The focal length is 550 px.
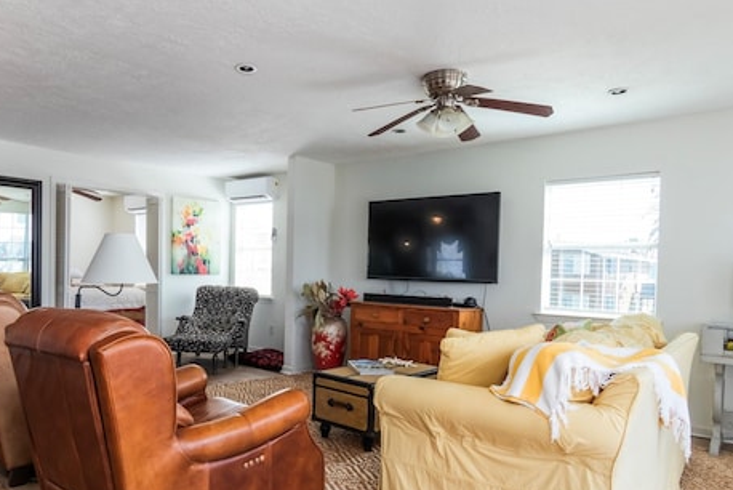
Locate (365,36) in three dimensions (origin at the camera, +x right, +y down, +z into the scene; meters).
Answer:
(-0.01, -1.06, 2.83)

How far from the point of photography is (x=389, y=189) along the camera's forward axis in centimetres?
601

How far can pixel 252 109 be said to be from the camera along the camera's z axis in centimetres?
413

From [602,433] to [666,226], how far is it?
9.57ft

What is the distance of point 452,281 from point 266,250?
2777 mm

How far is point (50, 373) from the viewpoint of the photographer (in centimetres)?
169

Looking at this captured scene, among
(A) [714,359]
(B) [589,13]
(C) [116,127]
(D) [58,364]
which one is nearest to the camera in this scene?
(D) [58,364]

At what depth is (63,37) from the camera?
2748mm

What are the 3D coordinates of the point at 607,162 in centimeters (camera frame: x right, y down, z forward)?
(194, -67, 472)

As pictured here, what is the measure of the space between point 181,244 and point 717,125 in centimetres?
554

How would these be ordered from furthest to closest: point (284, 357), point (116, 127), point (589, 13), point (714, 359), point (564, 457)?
point (284, 357)
point (116, 127)
point (714, 359)
point (589, 13)
point (564, 457)

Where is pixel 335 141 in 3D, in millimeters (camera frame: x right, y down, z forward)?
(-313, -979, 5229)

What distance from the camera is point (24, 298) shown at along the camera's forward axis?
5.21 meters

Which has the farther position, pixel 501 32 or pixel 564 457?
pixel 501 32

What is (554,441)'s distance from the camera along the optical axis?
2.09 m

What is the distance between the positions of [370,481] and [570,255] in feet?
9.46

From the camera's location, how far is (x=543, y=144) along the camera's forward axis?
5.06 meters

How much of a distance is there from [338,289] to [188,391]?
3482mm

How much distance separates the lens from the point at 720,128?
4.27 metres

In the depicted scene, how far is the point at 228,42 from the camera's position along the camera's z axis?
2.87 metres

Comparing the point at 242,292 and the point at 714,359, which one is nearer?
the point at 714,359

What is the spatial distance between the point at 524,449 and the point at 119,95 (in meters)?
3.38

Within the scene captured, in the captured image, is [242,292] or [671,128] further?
[242,292]
